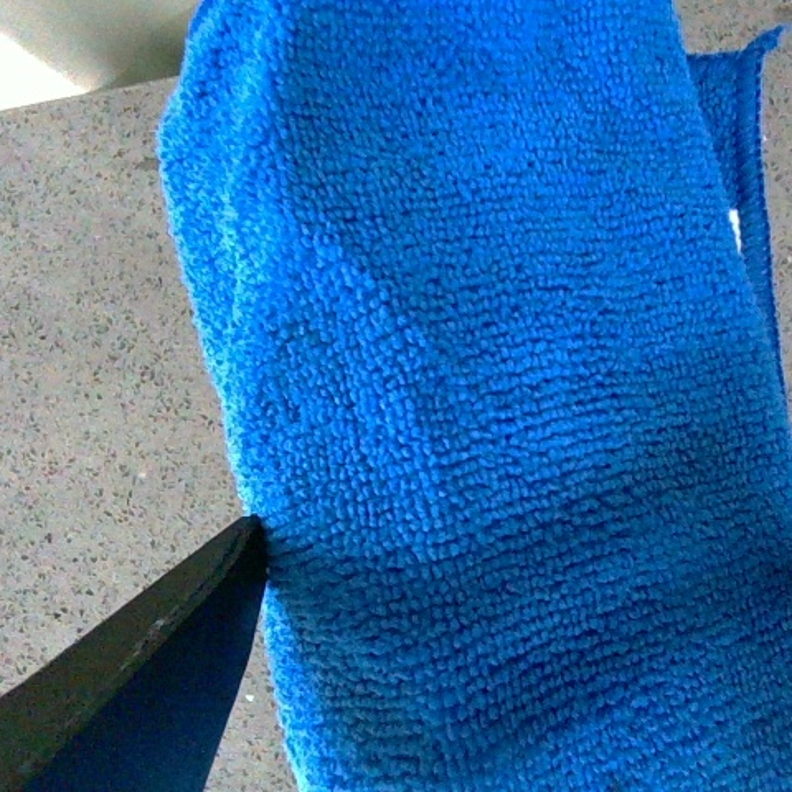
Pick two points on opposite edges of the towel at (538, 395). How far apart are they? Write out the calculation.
Physical span ≈ 9.0 cm
Opposite edges: (230, 460), (772, 346)
Apparent span = √((772 - 230)² + (460 - 346)²) = 554 px
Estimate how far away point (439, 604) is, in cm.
8.7
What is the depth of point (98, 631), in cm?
7.2
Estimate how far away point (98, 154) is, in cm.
29.6
